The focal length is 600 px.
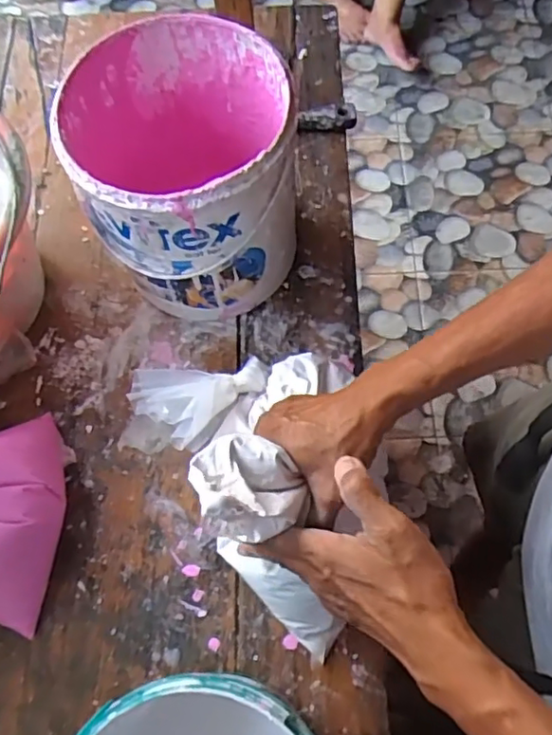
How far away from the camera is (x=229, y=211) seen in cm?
45.1

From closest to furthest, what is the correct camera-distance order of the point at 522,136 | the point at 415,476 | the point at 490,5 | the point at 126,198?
the point at 126,198 → the point at 415,476 → the point at 522,136 → the point at 490,5

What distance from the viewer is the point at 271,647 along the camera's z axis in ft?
1.62

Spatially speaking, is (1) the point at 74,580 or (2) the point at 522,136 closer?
(1) the point at 74,580

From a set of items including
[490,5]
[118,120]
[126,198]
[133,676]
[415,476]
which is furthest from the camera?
[490,5]

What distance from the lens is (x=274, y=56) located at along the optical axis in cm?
46.7

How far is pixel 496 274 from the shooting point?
1447 millimetres

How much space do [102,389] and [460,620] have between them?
1.265ft

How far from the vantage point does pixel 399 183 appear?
1.56 m

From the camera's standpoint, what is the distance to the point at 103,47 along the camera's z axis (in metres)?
0.48

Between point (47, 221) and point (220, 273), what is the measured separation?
0.24 metres

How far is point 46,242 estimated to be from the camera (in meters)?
0.64

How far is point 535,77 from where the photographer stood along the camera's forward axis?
1680mm

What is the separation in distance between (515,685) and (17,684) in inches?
15.58

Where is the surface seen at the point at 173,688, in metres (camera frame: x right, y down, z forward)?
(-0.058, 0.182, 0.340)

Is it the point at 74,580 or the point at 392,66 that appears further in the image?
the point at 392,66

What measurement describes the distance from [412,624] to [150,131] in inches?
19.15

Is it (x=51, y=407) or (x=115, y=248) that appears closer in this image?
(x=115, y=248)

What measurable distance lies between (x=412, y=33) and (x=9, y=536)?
1.75m

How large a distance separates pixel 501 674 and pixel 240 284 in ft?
1.21

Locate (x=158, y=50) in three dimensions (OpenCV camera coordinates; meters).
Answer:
(-0.099, -0.266, 0.510)

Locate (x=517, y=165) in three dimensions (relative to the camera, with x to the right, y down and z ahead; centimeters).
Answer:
(62.4, -52.2, 156.5)

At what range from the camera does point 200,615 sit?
1.653 ft
